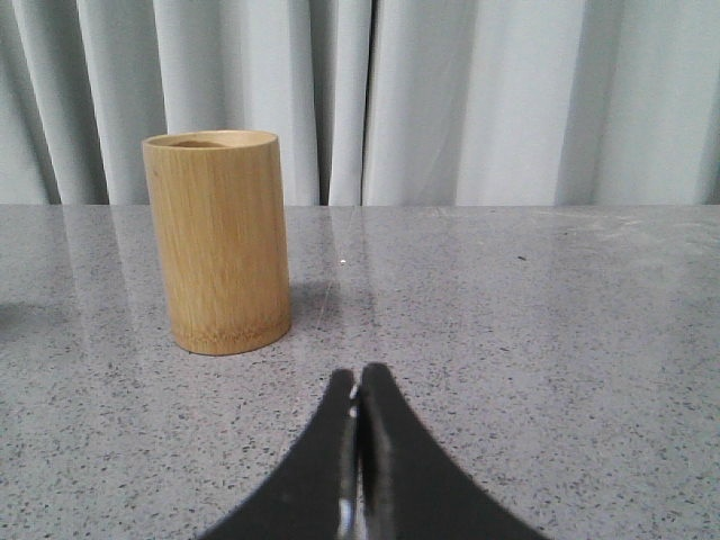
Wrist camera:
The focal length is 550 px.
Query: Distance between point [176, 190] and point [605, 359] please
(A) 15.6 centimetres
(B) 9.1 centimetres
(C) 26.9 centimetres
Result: C
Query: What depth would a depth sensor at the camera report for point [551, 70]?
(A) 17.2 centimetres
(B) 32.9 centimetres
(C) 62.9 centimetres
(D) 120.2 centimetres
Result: C
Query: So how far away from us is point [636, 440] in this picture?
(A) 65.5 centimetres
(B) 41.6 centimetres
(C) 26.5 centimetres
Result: C
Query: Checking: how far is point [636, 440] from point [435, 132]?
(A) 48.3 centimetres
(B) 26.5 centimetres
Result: A
